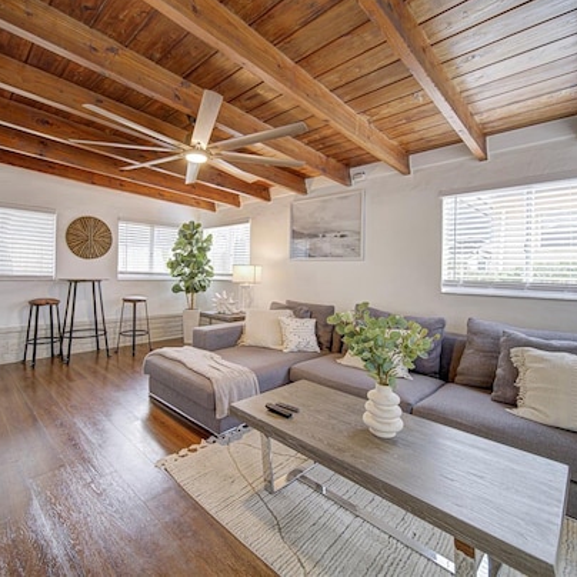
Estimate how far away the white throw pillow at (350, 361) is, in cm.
294.7
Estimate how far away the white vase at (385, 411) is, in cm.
160.3
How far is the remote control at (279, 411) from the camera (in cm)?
185.7
